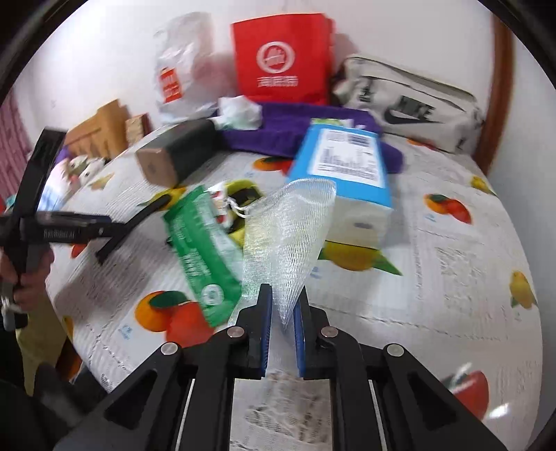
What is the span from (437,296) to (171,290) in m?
0.236

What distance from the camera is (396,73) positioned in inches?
12.26

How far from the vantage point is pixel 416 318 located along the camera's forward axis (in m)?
0.136

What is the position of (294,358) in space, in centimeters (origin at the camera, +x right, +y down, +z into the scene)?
(0.8, 8.2, 12.6)

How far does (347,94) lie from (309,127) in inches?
6.15

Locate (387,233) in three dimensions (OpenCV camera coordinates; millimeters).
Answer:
(108, -3, 202)

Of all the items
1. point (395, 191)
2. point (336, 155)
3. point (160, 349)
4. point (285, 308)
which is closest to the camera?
point (160, 349)

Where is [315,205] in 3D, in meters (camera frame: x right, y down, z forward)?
(0.021, -0.019, 0.135)

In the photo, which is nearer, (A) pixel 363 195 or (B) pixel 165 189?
(A) pixel 363 195

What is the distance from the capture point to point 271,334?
0.139 meters

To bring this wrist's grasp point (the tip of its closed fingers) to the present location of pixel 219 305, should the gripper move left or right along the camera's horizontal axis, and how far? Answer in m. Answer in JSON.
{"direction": "left", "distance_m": 0.048}

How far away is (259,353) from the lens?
70 mm

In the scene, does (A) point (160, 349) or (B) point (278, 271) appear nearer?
(A) point (160, 349)

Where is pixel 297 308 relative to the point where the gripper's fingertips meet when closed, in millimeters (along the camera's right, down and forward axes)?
(6, -1, -30)

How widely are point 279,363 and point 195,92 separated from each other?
0.579m

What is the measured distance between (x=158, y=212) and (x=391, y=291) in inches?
10.75

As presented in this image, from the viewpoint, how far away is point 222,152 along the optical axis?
0.339 metres

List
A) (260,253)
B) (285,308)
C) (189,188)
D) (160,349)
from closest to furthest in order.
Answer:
(160,349)
(285,308)
(260,253)
(189,188)

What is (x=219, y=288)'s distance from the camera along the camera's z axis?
15.2 cm

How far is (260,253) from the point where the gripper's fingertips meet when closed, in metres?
0.033

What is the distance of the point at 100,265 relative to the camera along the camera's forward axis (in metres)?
0.185

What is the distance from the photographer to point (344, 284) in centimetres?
16.5

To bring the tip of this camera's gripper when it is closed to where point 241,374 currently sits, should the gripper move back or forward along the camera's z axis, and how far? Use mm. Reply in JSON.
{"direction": "back", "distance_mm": 65}

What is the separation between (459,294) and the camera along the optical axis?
0.144 m

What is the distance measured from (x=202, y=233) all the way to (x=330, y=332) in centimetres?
13.4

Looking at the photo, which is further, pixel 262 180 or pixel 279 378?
pixel 262 180

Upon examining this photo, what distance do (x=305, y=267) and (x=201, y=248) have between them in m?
0.092
